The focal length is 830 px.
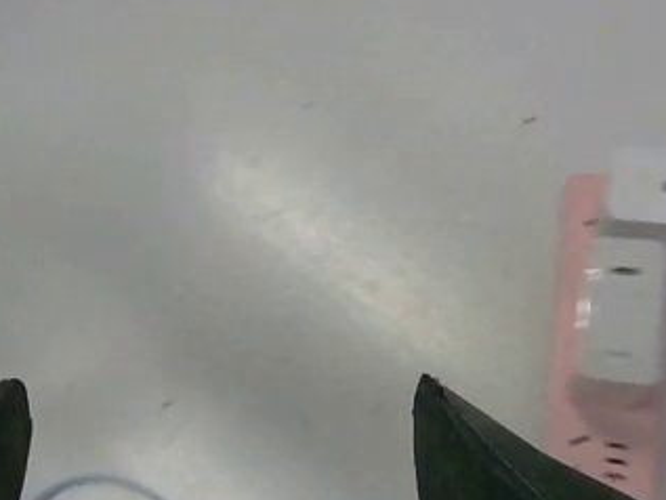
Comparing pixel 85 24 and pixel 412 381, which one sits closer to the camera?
pixel 412 381

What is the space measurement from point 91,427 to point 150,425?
0.112ft

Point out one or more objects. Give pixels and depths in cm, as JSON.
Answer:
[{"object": "strip", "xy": [614, 423], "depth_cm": 35.3}]

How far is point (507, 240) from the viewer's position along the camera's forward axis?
1.366 ft

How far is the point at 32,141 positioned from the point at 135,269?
4.53 inches

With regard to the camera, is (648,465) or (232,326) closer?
(648,465)

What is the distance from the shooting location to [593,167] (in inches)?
16.54

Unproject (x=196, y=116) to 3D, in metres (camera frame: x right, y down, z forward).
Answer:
(-0.079, -0.076, 0.476)

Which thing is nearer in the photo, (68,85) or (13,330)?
(13,330)

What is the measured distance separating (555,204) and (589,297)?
0.355 ft

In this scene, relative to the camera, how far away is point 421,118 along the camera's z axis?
447mm

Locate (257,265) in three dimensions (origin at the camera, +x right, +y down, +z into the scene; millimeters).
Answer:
(-41, 9, 438)

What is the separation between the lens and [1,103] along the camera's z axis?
1.671 ft

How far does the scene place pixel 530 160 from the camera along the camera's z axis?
42.8 centimetres

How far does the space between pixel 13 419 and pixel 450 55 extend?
1.202 feet

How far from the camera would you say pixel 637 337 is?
30.9 centimetres

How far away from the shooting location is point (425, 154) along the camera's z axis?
1.443 ft

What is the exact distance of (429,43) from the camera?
0.461 metres
